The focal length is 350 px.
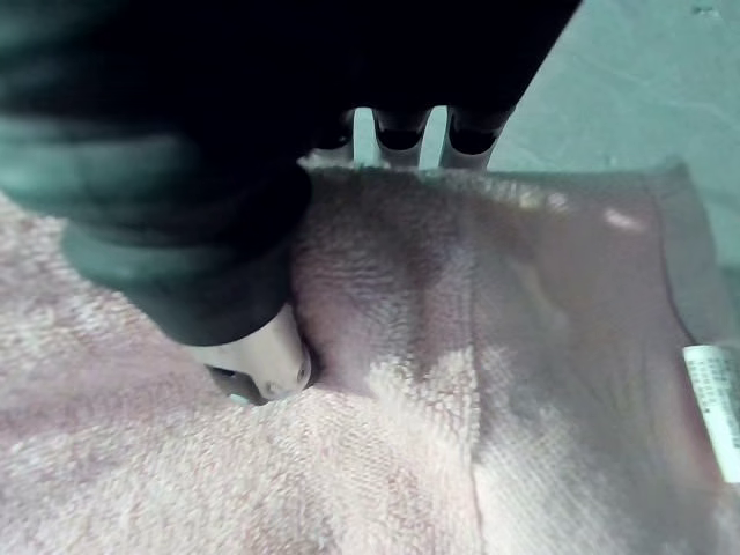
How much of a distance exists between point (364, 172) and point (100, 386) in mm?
88

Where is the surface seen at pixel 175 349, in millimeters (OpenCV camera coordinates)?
(-46, 15, 88)

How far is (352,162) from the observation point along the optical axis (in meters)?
0.11

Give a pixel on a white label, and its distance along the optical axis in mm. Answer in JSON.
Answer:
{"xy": [715, 406], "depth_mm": 106}

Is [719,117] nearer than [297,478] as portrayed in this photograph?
No

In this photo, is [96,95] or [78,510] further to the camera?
[78,510]

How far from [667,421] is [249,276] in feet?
0.47

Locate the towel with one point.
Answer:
(486, 346)

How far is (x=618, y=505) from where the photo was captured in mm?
112

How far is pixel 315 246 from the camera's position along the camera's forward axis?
0.10 metres

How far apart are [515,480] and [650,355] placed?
0.298 ft

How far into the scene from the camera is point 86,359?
0.270 feet

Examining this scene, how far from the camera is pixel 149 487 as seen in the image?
0.10 m

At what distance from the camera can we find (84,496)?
0.327 feet

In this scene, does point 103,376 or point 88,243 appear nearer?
point 88,243

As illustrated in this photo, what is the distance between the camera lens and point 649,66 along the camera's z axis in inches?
9.71

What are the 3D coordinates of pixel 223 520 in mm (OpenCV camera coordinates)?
(-39, 67, 101)

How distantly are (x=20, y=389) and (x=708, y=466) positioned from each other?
20.0 centimetres

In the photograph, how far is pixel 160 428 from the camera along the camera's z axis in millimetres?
88
